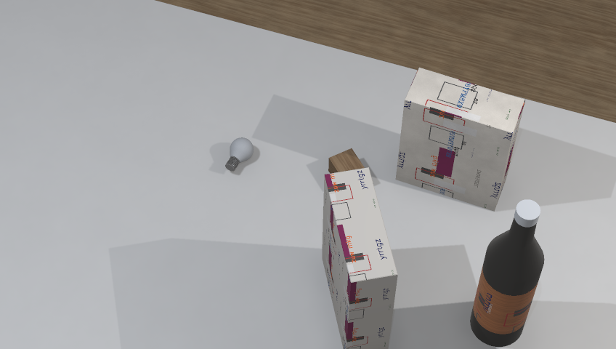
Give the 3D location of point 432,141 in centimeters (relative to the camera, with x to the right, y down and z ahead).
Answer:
(18.0, -4.8, 181.5)

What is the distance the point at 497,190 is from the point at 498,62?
140.9 cm

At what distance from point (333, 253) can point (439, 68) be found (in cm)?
156.5

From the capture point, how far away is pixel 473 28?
3.274 meters

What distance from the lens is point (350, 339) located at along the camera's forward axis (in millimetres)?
1708

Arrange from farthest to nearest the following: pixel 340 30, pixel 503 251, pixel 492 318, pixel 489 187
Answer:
pixel 340 30
pixel 489 187
pixel 492 318
pixel 503 251

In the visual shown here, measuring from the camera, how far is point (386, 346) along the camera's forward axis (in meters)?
1.749

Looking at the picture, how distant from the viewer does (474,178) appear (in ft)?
6.063

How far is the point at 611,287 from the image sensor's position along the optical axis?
5.988ft

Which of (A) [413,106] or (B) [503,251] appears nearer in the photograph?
(B) [503,251]

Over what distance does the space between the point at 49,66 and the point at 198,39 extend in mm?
247

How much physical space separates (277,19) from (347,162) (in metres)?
1.444

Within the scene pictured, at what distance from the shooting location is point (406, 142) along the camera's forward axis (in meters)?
1.840

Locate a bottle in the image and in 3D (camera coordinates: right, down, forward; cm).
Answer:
[508,280], at (25.9, 13.6, 161.7)

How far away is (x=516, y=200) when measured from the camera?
1.909 metres

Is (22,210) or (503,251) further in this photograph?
(22,210)

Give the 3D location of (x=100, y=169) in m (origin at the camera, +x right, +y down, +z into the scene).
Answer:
(-0.320, -0.007, 1.937)

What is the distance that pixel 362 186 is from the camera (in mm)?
1657
